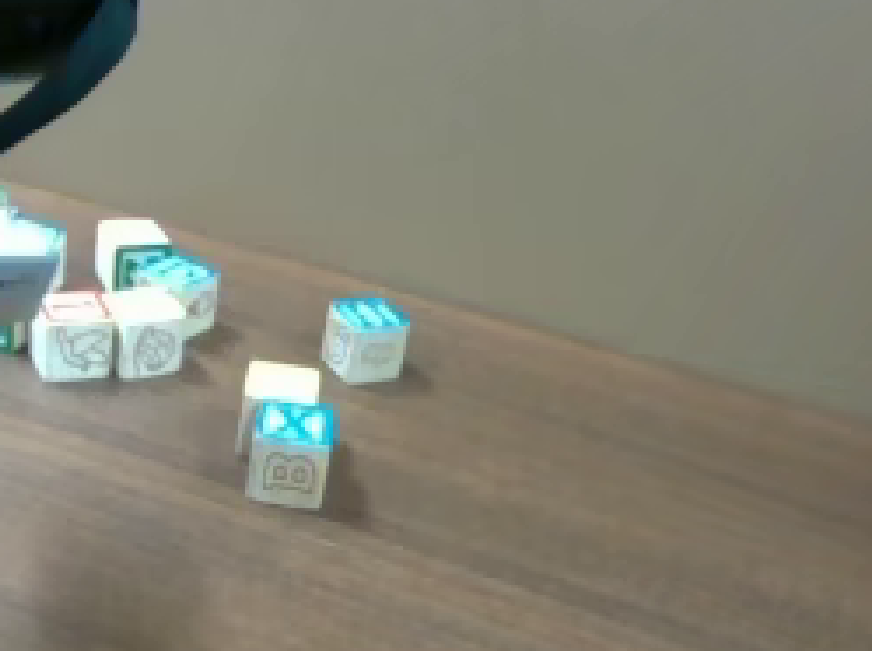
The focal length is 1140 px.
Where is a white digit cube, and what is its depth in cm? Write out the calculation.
Location: (288, 453)
Edge pixels: (283, 505), (297, 405)
Apparent size = √((297 − 283)² + (505 − 405)²) = 101 px
True size ≈ 4.0 cm
Depth = focal length × true size ÷ apparent size = 1140 × 4.0 ÷ 101 = 45.1 cm
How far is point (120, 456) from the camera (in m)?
0.456
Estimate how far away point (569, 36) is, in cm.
58.8
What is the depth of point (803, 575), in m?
0.463
